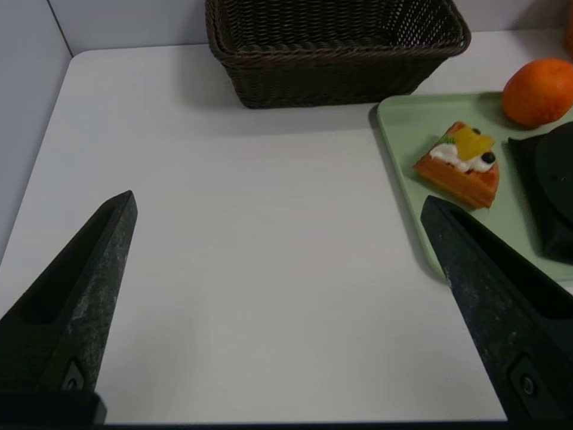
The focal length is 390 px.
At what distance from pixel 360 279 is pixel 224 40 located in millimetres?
316

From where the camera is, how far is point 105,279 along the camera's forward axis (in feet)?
0.298

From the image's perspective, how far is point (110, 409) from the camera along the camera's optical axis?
0.966ft

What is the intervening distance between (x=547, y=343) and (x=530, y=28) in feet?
2.404

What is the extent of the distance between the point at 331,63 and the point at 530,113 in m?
0.246

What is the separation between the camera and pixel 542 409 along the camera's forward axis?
0.258 ft

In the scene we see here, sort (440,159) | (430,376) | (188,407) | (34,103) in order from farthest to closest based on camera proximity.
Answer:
1. (34,103)
2. (440,159)
3. (430,376)
4. (188,407)

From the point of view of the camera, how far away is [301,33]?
0.573 metres

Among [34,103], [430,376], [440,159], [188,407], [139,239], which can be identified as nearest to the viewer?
[188,407]

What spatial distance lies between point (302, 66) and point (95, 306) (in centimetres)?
39.0

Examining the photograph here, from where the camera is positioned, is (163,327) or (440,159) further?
(440,159)

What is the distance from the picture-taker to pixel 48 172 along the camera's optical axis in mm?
426

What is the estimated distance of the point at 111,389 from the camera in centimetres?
30.3

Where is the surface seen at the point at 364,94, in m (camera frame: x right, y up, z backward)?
(0.099, 0.154, -0.502)

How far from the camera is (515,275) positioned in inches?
3.76

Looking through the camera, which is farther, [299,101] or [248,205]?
[299,101]

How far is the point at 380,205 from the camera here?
16.79 inches

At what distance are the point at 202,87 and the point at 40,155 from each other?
0.742 ft

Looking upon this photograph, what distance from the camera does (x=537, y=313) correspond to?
0.271 ft

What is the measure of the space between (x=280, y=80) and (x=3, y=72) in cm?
30.4

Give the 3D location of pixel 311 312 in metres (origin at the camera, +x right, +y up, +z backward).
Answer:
(0.022, -0.089, -0.353)

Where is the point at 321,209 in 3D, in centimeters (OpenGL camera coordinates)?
(3.6, 0.5, -41.9)

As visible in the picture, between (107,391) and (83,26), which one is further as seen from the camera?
(83,26)
